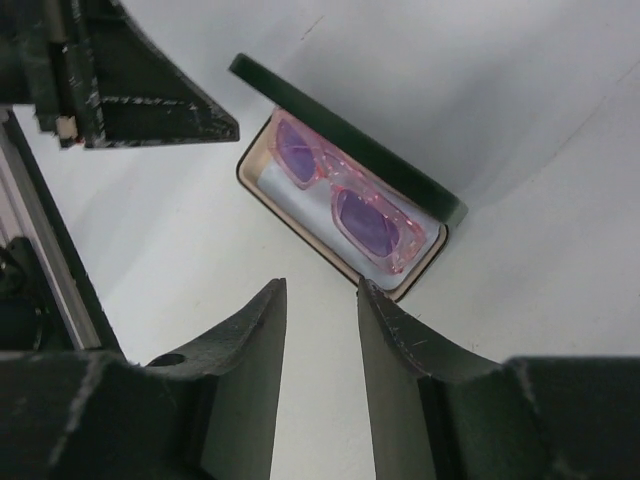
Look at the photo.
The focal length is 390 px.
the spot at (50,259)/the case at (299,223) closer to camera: case at (299,223)
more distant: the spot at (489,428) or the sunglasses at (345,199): sunglasses at (345,199)
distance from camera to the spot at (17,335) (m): 0.361
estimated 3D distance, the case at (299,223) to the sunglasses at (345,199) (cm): 5.3
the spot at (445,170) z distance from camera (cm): 26.0
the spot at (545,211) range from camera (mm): 234
